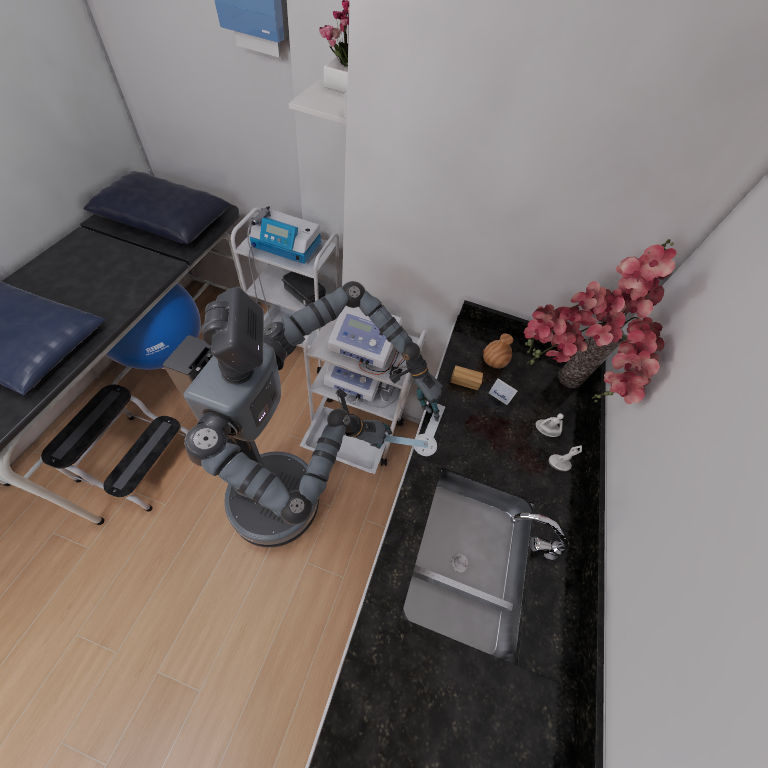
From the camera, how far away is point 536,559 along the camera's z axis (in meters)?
1.106

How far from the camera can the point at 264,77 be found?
1637 mm

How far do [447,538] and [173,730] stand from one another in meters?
1.392

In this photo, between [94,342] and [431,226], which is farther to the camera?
[94,342]

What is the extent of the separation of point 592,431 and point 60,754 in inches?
91.49

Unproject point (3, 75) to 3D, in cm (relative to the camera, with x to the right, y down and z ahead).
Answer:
(-145.2, -117.7, 145.9)

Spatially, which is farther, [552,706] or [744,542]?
[552,706]

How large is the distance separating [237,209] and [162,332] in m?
0.811

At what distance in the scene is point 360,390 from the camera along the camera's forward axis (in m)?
1.811

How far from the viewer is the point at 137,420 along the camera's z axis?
87.82 inches

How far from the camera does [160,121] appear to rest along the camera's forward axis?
6.440 ft

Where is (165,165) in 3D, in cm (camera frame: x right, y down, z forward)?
(-123.9, -123.9, 216.7)

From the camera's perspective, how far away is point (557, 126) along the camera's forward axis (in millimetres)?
1010

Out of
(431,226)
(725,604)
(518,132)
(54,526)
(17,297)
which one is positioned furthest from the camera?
(54,526)

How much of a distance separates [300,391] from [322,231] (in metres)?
0.978

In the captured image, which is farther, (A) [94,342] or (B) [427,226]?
(A) [94,342]

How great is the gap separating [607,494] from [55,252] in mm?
2492

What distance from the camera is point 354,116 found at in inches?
45.49

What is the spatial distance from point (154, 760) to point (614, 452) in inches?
80.56

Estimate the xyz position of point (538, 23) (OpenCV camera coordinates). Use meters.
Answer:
(0.353, -0.824, 0.874)

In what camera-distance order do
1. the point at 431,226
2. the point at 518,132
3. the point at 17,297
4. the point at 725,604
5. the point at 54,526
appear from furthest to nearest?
the point at 54,526 > the point at 17,297 > the point at 431,226 > the point at 518,132 > the point at 725,604

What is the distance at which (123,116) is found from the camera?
1.957m

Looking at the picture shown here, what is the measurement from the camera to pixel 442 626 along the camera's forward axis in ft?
3.694
